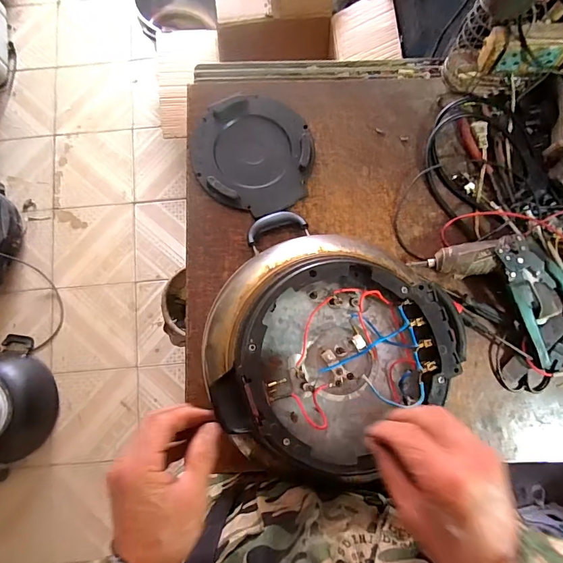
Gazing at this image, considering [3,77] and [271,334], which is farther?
[3,77]

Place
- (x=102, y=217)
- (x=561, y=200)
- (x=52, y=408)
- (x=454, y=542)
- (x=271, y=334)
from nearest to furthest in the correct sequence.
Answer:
(x=454, y=542) → (x=271, y=334) → (x=561, y=200) → (x=52, y=408) → (x=102, y=217)

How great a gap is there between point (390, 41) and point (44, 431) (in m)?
1.593

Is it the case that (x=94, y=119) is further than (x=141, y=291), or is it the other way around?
(x=94, y=119)

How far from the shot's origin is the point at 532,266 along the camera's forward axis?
1.745 feet

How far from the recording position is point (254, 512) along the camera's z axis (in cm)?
41.3

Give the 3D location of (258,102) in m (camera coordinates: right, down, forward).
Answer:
(-0.037, -0.286, 0.622)

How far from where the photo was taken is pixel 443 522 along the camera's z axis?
0.852 ft

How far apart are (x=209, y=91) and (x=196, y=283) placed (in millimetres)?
312

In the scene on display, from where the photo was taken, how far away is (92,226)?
4.674 ft

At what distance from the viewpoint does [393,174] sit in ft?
2.000

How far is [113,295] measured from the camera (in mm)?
1364

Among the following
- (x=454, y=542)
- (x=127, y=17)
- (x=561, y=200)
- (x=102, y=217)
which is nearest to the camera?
(x=454, y=542)

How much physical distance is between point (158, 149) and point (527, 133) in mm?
1240

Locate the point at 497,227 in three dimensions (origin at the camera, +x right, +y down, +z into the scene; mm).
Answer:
(327, -82, 592)

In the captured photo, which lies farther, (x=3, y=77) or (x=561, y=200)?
(x=3, y=77)

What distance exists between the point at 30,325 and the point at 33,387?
214mm

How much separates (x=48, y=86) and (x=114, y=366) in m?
1.111

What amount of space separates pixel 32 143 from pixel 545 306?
1681 millimetres

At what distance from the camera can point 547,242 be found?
582 millimetres

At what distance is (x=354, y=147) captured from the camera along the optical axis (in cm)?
61.8

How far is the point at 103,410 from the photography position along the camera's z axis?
4.272ft

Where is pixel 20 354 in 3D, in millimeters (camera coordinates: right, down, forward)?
(-847, 238, 1266)
